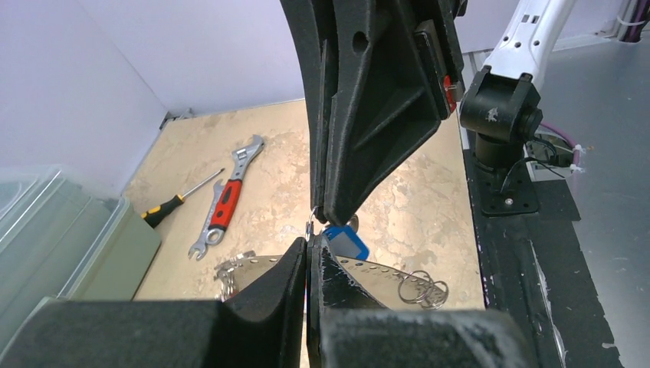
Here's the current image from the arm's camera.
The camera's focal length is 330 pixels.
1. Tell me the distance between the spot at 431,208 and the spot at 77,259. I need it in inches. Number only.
20.1
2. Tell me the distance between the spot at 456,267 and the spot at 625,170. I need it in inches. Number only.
10.2
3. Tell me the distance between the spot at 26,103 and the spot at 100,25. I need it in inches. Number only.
10.3
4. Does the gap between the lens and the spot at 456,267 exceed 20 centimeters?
yes
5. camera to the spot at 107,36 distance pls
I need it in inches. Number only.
29.7
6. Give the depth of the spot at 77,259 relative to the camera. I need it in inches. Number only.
18.1
